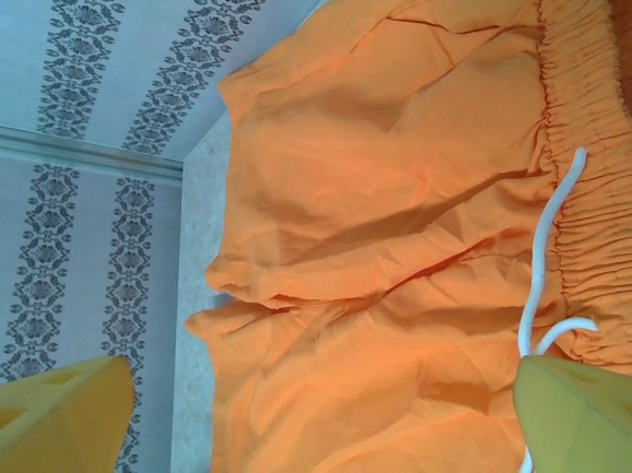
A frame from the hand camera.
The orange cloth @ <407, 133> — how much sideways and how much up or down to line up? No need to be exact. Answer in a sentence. The move is 5 centimeters right and 0 centimeters up.
